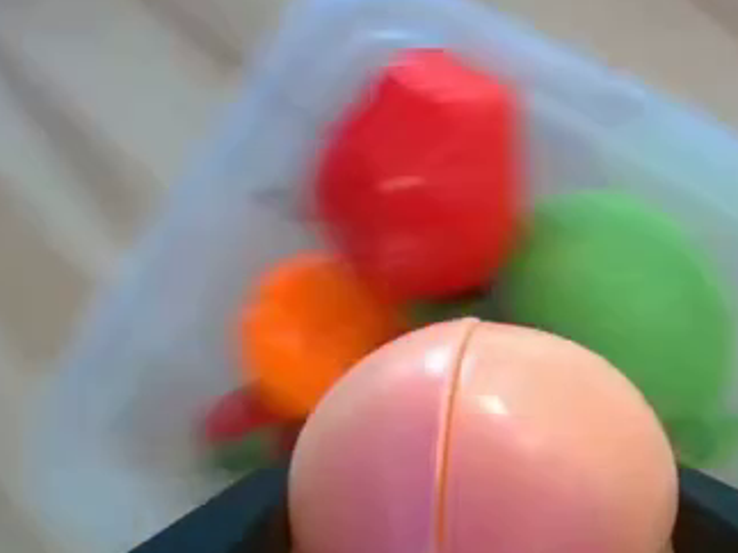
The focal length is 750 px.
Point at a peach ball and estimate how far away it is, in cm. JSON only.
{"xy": [483, 478], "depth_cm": 8.3}
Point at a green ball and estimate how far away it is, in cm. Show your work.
Location: (611, 279)
Edge pixels: (528, 227), (731, 367)
Span in the image = sqrt((731 - 528)**2 + (367 - 227)**2) = 247 px
True span ~ 6.4 cm
Distance from the camera = focal length * true span / span in the image = 750 * 6.4 / 247 = 19.4 cm
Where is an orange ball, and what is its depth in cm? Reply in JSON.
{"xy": [316, 318], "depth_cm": 20.8}
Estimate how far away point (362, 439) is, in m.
0.088
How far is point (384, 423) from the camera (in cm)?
8.8
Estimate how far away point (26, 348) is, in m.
0.300
